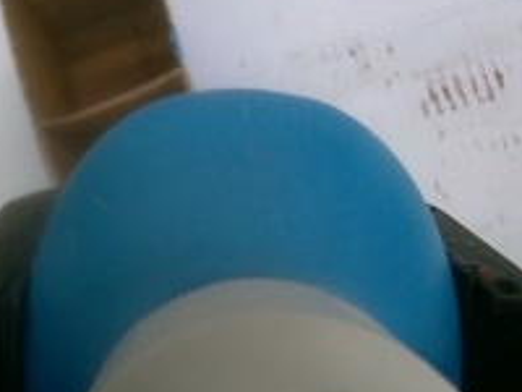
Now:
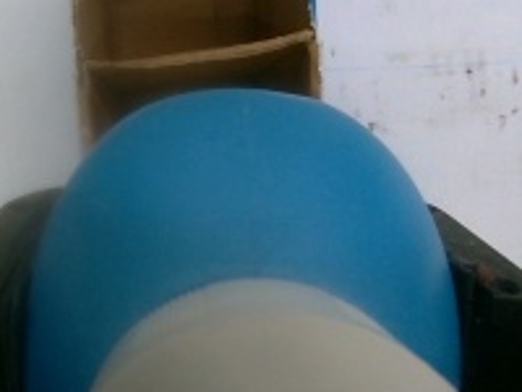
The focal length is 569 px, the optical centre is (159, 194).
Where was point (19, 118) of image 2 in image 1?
[19, 171]
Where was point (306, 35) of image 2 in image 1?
[177, 71]
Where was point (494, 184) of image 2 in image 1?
[395, 135]
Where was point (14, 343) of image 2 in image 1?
on the gripper
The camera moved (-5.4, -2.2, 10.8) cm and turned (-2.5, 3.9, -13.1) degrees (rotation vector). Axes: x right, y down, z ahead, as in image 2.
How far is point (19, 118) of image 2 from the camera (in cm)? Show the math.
Same point in image 1: (19, 171)
Lens distortion: small
With the camera's turn undone = (19, 171) rotated by (2.5, -3.9, 13.1) degrees = (-11, 109)
Parallax in x = -11 − 19 = -30 px
Pixels from centre = -11 − 159 = -170 px
Depth = (focal length × move right − pixels from centre × move ahead) ÷ parallax = (569 × (-5.4) − (-170) × 10.8) ÷ (-30) = (-3072.6 − (-1836)) ÷ (-30) = -1236.6 ÷ (-30) = 41.2 cm
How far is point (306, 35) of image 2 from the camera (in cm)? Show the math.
Same point in image 1: (177, 71)
Lens distortion: small
With the camera's turn undone = (177, 71) rotated by (2.5, -3.9, 13.1) degrees = (169, 48)
Parallax in x = 169 − 306 = -137 px
Pixels from centre = 169 − 159 = 10 px
Depth = (focal length × move right − pixels from centre × move ahead) ÷ parallax = (569 × (-5.4) − 10 × 10.8) ÷ (-137) = (-3072.6 − 108) ÷ (-137) = -3180.6 ÷ (-137) = 23.2 cm
